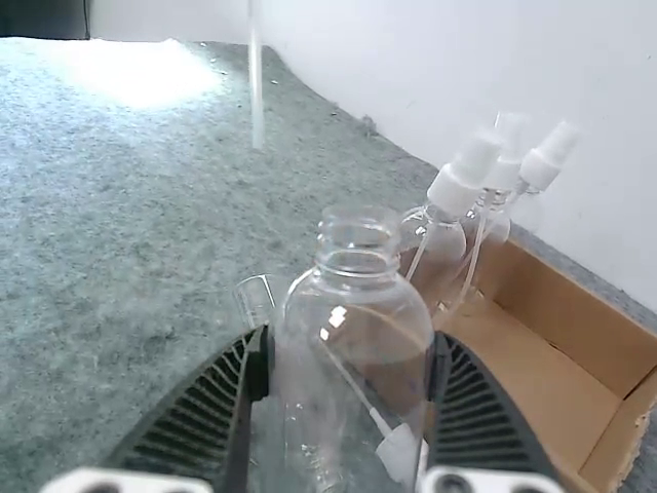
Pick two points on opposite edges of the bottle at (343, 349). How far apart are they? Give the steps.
Physical span ≈ 4.0 cm
Opposite edges: (274, 347), (430, 353)
Span in the image = √((430 - 274)² + (353 - 347)²) = 156 px
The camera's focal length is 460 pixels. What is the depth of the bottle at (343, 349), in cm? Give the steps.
Distance from the camera = focal length · physical span / span in the image = 460 · 4.0 / 156 = 11.8 cm
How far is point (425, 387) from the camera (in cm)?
12.0
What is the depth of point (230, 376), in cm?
10.8
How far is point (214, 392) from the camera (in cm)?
10.1
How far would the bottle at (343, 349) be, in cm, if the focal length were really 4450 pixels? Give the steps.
Distance from the camera = focal length · physical span / span in the image = 4450 · 4.0 / 156 = 114.1 cm
